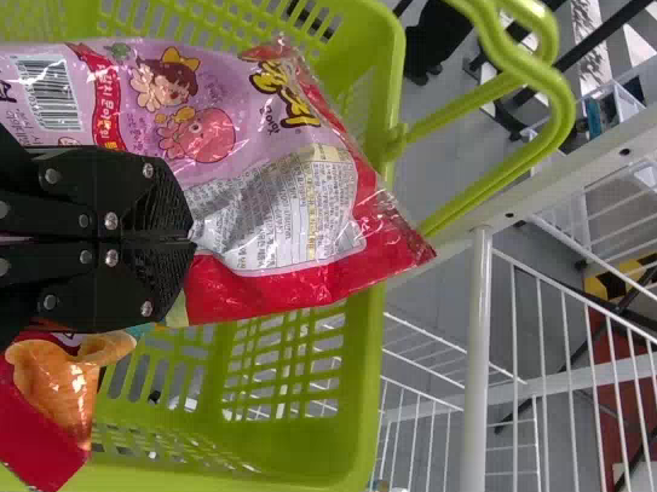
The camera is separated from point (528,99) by 2.284 m.
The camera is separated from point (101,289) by 0.134 m.
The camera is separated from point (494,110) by 2.253 m.
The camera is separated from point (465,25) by 1.772 m.
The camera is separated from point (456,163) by 1.956 m.
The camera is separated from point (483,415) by 0.244 m.
